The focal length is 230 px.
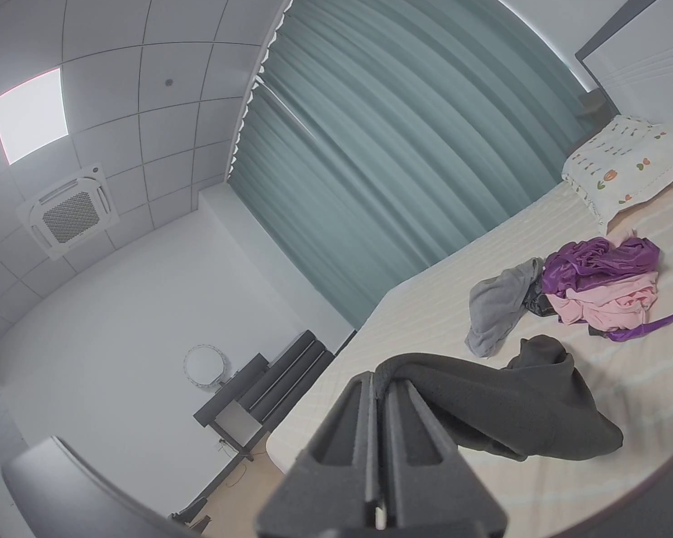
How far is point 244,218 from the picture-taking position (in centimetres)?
313.9

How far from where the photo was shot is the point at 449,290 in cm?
101.5

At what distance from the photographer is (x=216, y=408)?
6.967ft

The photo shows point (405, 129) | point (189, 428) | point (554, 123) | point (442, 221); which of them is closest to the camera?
point (554, 123)

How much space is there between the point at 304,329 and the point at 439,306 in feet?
7.568

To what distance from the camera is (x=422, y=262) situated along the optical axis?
6.486ft

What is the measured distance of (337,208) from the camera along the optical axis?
7.373 ft

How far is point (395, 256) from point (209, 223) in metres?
2.651

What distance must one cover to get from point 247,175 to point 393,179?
2.044 metres

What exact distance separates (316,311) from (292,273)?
23.10 inches

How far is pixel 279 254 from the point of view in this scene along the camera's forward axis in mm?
3162

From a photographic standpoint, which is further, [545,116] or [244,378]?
[244,378]

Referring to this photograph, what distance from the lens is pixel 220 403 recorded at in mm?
2167

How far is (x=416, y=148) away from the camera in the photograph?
1.487 meters

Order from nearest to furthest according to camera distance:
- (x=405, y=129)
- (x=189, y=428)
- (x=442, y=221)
1. (x=405, y=129)
2. (x=442, y=221)
3. (x=189, y=428)

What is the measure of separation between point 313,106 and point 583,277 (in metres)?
2.178

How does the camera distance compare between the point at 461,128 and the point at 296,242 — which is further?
the point at 296,242

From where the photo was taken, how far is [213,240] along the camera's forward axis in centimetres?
317.2

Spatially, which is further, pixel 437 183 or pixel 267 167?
pixel 267 167

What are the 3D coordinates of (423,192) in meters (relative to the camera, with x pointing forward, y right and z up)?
(1.639, 0.653, 0.577)

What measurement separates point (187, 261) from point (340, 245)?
208.2 centimetres

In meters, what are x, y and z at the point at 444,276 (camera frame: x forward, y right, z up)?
(1.223, 0.601, -0.046)

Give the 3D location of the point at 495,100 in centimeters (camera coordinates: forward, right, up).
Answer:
(100.9, 93.6, 103.3)
